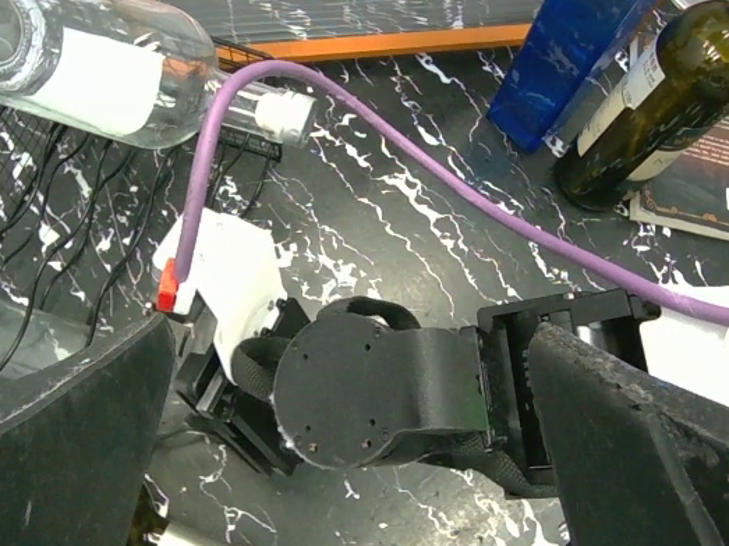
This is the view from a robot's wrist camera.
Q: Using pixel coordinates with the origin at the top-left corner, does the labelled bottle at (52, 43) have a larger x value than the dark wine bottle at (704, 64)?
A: No.
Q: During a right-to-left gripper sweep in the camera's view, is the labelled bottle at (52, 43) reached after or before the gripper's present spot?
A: After.
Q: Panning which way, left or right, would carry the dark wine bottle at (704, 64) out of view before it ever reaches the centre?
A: Left.
